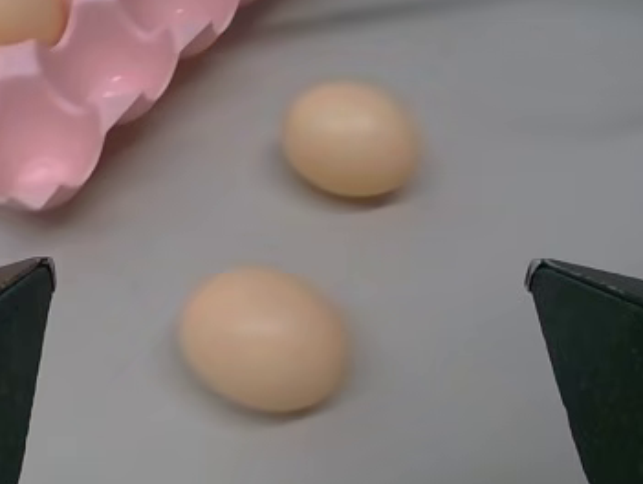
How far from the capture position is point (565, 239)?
0.833ft

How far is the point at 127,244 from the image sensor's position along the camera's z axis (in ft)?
0.75

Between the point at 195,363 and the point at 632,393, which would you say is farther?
the point at 195,363

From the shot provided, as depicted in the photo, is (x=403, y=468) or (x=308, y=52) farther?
(x=308, y=52)

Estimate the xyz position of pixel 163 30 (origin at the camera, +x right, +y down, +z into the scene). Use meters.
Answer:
(-0.058, -0.077, 0.259)

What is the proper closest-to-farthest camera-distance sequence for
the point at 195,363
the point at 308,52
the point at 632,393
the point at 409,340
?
the point at 632,393, the point at 195,363, the point at 409,340, the point at 308,52

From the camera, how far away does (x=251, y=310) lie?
0.603 feet

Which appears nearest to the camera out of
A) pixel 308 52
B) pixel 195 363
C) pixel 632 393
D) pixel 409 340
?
pixel 632 393

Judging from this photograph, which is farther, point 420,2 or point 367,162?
point 420,2

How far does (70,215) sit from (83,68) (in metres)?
0.06

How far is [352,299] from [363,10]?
158mm

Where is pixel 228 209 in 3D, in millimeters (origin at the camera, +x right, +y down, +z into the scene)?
(-32, -11, 244)

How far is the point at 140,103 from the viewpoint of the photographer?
23.8 centimetres

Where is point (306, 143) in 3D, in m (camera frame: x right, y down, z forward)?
(-0.005, -0.032, 0.239)

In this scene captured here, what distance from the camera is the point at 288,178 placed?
0.26m

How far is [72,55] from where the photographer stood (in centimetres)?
25.3

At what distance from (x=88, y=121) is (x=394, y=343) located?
0.397ft

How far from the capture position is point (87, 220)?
0.766 ft

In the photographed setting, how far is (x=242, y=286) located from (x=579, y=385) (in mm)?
106

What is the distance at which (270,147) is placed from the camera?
265 millimetres

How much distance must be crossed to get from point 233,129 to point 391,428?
12.7cm

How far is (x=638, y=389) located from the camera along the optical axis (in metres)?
0.08

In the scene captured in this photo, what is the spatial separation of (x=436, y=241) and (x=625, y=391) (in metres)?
0.16
